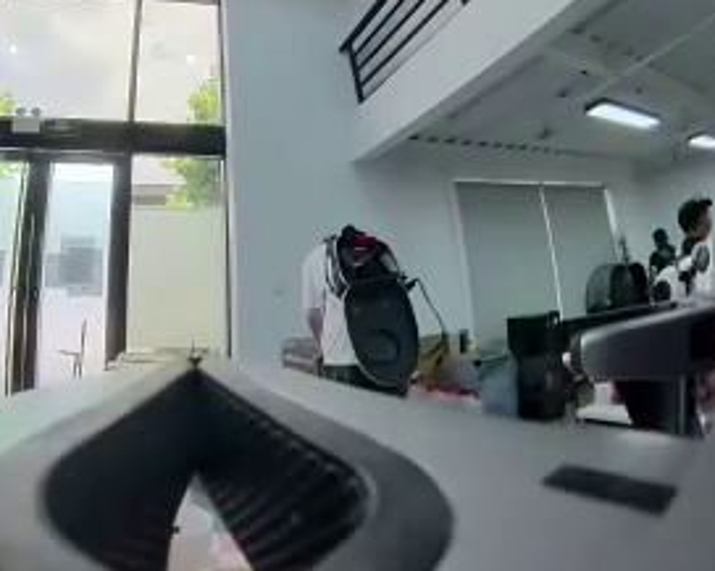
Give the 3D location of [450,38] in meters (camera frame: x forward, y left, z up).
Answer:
(2.453, -0.737, 1.570)

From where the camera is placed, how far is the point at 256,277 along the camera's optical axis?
3296mm

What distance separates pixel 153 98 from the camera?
305.0cm

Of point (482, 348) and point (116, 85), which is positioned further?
point (482, 348)

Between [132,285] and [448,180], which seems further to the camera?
[448,180]

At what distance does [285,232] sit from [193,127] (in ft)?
4.288

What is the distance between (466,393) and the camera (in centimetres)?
323.1

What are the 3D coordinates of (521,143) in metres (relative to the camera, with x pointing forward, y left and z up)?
(4.583, -1.958, 1.494)

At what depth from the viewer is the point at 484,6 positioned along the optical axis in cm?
217.1

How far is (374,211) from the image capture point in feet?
12.595

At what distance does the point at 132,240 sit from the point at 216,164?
106.3cm

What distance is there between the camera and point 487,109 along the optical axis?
343.5 centimetres

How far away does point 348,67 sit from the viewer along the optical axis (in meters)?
3.794

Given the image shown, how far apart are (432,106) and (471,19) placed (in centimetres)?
65.2

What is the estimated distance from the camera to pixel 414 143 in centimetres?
411.7

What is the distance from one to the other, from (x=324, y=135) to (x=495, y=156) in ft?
7.238

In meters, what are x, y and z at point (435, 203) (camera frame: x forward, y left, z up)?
(4.190, -0.802, 0.792)

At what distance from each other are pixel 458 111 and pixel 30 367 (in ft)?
13.974

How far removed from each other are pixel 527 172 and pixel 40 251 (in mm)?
5393

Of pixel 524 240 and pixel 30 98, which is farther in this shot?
pixel 524 240

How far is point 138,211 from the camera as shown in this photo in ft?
9.855
